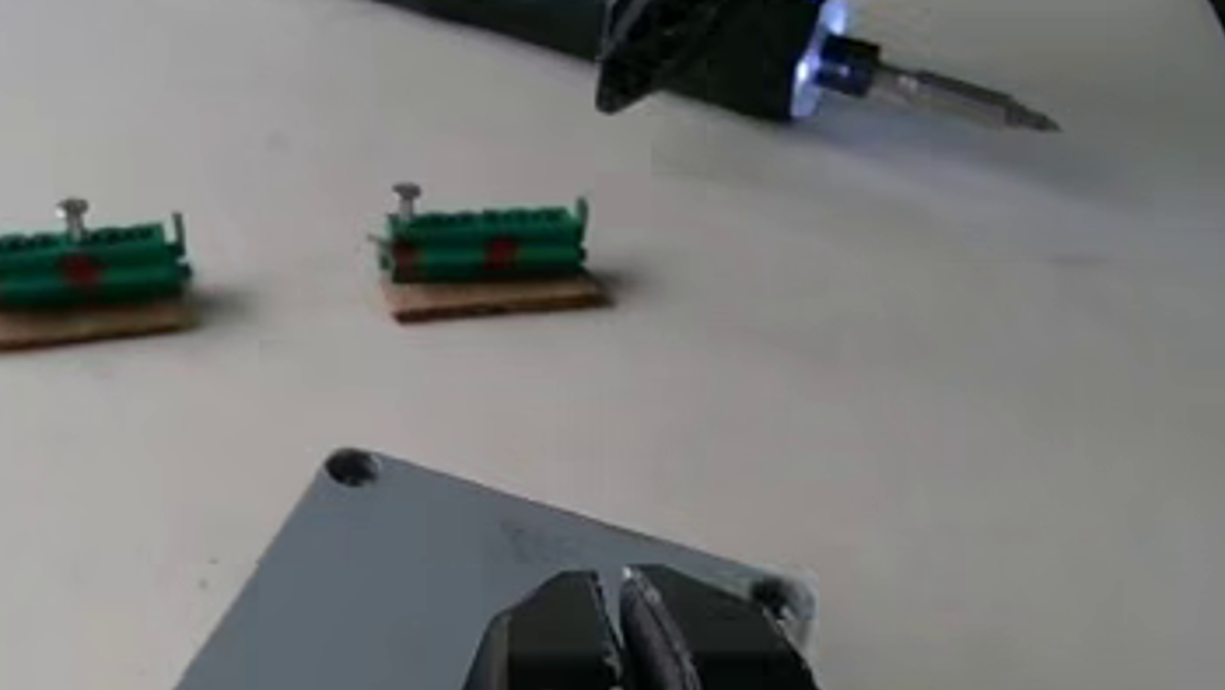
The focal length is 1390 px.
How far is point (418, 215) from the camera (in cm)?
31.0
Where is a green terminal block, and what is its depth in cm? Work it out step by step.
Position in the image: (449, 243)
Opposite edges: (383, 234), (582, 234)
Size in pixels = 582 − 383 = 199 px
Physical size ≈ 4.5 cm
Distance from the camera = focal length × physical size ÷ size in pixels = 1390 × 4.5 ÷ 199 = 31.4 cm
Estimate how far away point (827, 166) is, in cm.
37.1
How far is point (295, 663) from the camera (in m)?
0.17
